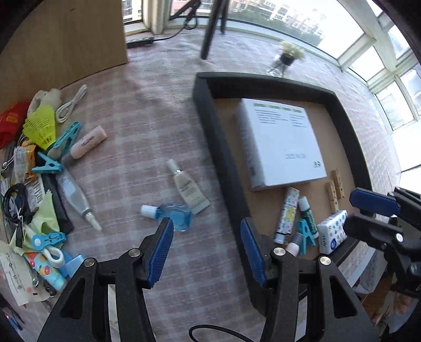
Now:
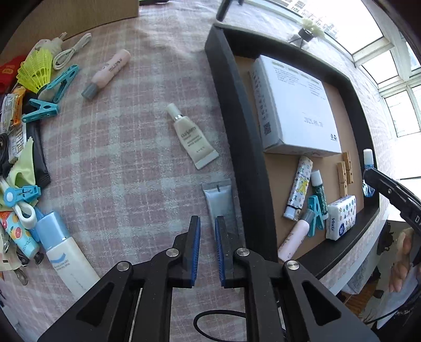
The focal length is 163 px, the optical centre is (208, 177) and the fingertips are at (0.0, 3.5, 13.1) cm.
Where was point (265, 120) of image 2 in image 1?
[250, 163]
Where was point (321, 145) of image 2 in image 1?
[303, 177]
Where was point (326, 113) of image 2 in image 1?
[309, 142]
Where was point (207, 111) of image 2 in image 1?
[200, 163]
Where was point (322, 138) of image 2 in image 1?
[305, 169]
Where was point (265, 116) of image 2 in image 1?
[249, 160]
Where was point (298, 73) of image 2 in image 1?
[280, 108]
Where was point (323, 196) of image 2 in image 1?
[311, 218]
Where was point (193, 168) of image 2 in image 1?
[192, 213]
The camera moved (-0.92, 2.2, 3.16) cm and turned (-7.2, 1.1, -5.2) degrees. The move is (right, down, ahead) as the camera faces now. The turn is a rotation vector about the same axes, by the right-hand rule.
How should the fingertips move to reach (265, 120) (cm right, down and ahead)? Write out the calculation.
In image 1: (250, 163)
Lens distortion: too large to triangulate
Depth by eye ≈ 14.8 cm
Right of the camera ≈ 5.6 cm
Down from the camera ≈ -5.7 cm
From the fingertips = (right, down, depth) - fingertips = (5.6, -5.7, 14.8) - (0.0, 3.5, 13.1) = (5.6, -9.2, 1.7) cm
Between the fingers? no
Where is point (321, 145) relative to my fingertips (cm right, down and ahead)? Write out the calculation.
In image 1: (303, 177)
Lens distortion: too large to triangulate
Depth by eye ≈ 13.9 cm
Right of the camera ≈ 12.0 cm
Down from the camera ≈ -3.4 cm
From the fingertips = (right, down, depth) - fingertips = (12.0, -3.4, 13.9) - (0.0, 3.5, 13.1) = (12.0, -6.9, 0.8) cm
Between the fingers? no
